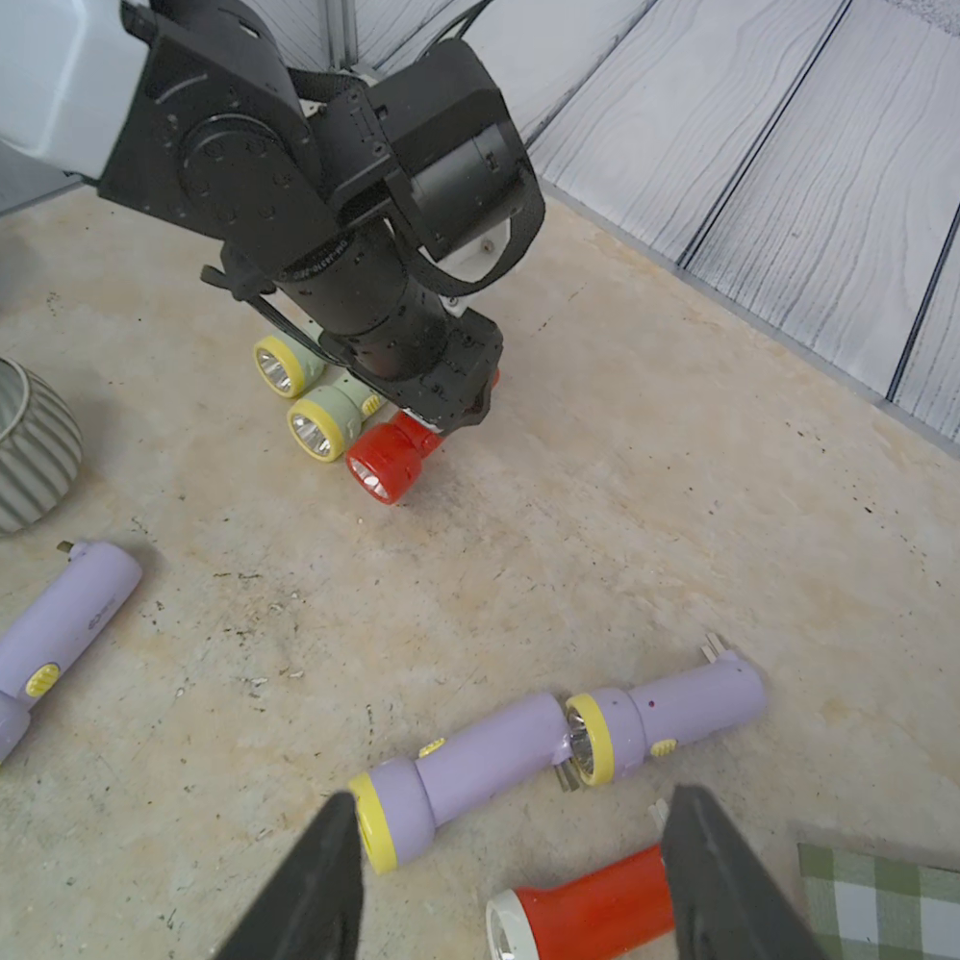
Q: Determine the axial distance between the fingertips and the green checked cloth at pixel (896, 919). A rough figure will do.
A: 0.14 m.
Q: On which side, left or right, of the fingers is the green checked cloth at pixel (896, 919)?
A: Right.
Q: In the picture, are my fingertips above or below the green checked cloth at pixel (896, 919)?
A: Above.
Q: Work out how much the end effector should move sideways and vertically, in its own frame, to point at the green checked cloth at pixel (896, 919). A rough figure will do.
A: Right 0.19 m, down 0.28 m.
